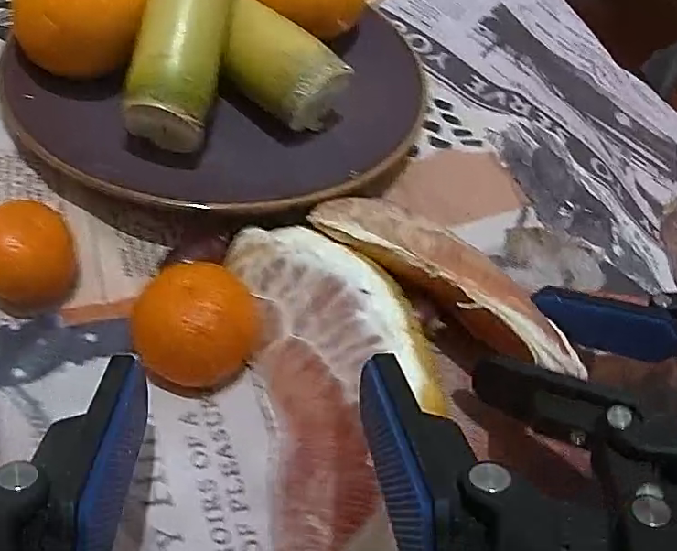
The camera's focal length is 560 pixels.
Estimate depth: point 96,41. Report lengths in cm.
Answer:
Around 19.5 cm
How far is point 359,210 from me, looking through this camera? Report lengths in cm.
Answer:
Around 18.8 cm
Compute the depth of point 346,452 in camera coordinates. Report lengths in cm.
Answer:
Around 14.3 cm
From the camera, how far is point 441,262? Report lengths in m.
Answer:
Around 0.178 m
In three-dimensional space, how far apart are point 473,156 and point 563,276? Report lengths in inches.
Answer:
Around 2.7 in
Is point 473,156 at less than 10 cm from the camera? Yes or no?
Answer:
No
